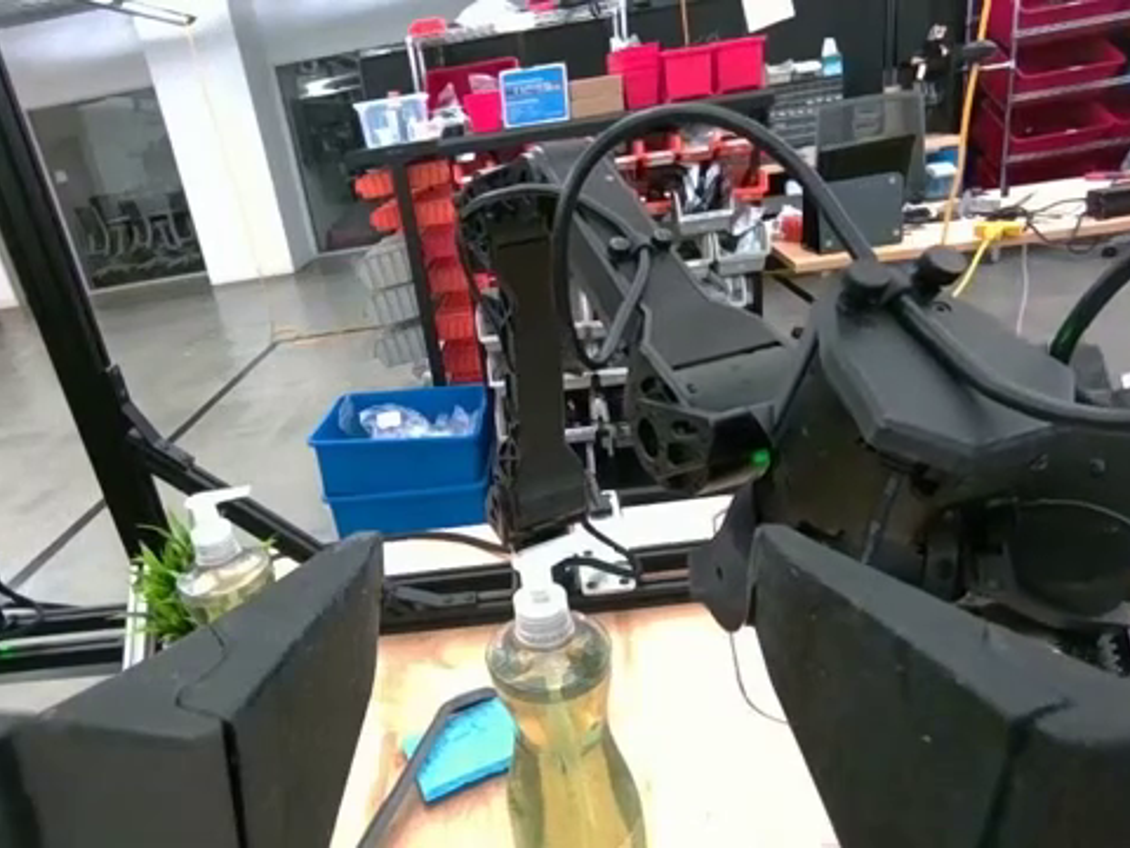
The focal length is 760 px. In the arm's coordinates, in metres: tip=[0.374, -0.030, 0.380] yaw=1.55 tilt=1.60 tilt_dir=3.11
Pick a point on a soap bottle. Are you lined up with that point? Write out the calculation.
Soap bottle: at (573, 797)
Where the gripper would land if lowered vertically: below the picture
Error right in the picture ~ -0.007 m
Error up in the picture ~ 0.197 m
Picture right, in the arm's axes = (cos(yaw), sin(yaw)) = (cos(1.55), sin(1.55)) = (0.021, 1.000)
Picture up, in the arm's axes = (-sin(yaw), cos(yaw)) = (-1.000, 0.021)
Move = error right * picture right + error up * picture up = -0.007 * (0.021, 1.000) + 0.197 * (-1.000, 0.021) = (-0.197, -0.003) m
Goal = tip + move = (0.374, -0.030) + (-0.197, -0.003) = (0.177, -0.033) m
Distance to move = sqrt((-0.197)**2 + (-0.003)**2) = 0.197 m
Lined up (within 0.02 m)? 0.197 >= 0.02, so no
